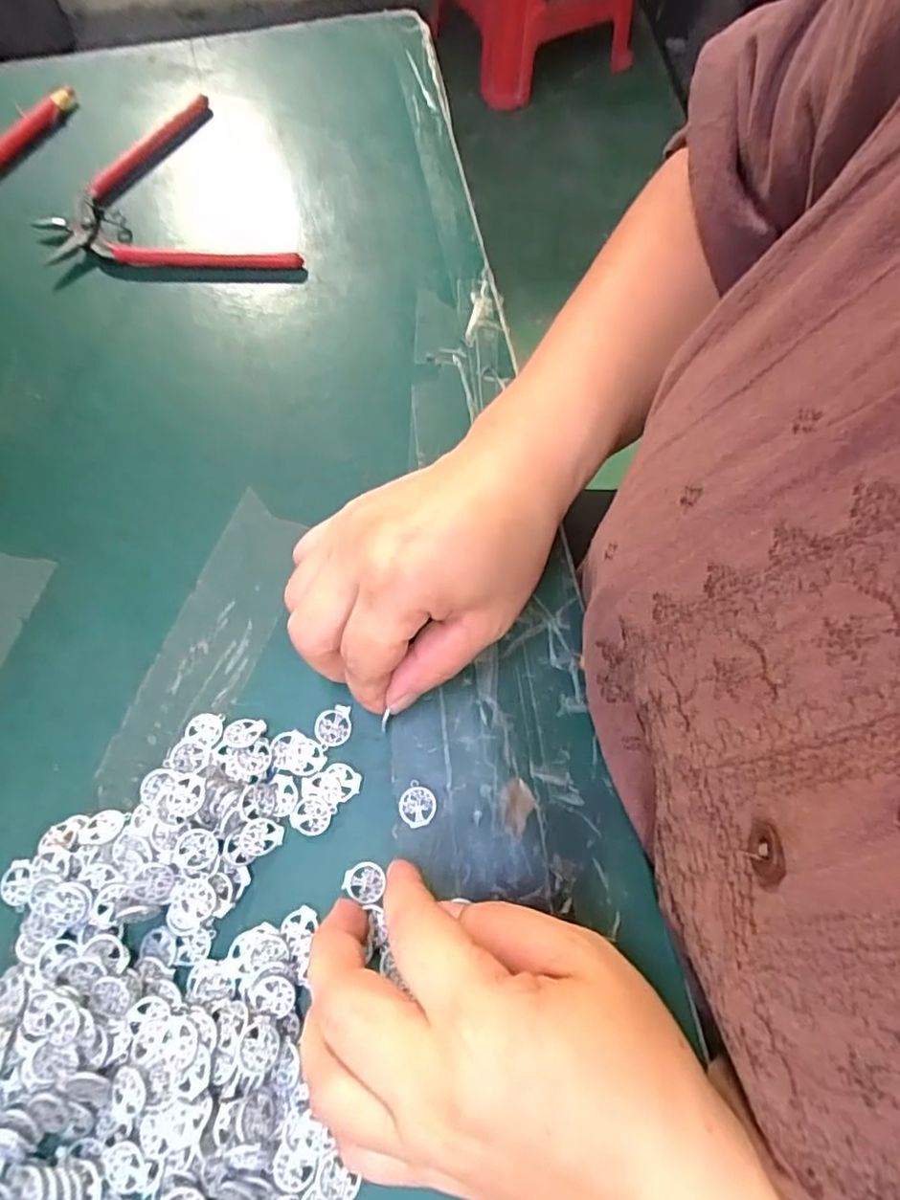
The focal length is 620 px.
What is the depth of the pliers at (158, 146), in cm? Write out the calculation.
Edges: (49, 259), (304, 259)
Physical size across the view ≈ 14.8 cm
Apparent size = 304 − 49 = 255 px
Distance from the camera = focal length × physical size / apparent size = 620 × 14.8 / 255 = 36.0 cm
